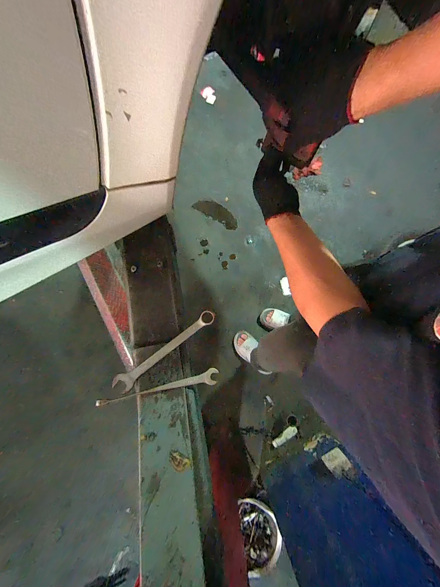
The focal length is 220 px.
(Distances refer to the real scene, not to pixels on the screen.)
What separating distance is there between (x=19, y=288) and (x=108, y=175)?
24.9 centimetres

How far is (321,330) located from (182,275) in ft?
3.993

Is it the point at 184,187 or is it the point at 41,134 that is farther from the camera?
the point at 184,187

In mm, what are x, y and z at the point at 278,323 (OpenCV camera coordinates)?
(364, 181, 1367)

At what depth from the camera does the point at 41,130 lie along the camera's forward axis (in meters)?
0.412

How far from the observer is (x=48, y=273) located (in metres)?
0.373

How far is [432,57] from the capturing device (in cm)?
23.2

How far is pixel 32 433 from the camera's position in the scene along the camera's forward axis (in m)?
0.696

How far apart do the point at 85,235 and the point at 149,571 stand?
0.456 m

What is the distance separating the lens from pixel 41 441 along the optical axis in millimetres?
701

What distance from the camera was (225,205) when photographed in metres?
1.625

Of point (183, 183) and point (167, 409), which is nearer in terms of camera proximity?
point (167, 409)

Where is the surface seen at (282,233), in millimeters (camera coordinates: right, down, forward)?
(114, -109, 407)

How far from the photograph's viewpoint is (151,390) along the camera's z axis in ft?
1.202

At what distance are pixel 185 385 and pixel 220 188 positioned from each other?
1.565 meters

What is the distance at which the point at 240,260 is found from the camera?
1570 millimetres

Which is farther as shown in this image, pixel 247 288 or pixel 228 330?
pixel 247 288

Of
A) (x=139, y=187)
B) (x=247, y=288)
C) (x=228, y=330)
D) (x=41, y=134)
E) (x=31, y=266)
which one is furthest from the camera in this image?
(x=247, y=288)

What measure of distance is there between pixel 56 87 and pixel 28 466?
2.997 ft

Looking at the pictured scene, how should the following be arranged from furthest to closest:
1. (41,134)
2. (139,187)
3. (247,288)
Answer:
(247,288) > (41,134) > (139,187)

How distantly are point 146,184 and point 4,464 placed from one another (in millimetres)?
836

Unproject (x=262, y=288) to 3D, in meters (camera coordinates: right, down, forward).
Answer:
(0.293, -0.032, 1.511)

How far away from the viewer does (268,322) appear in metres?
1.389
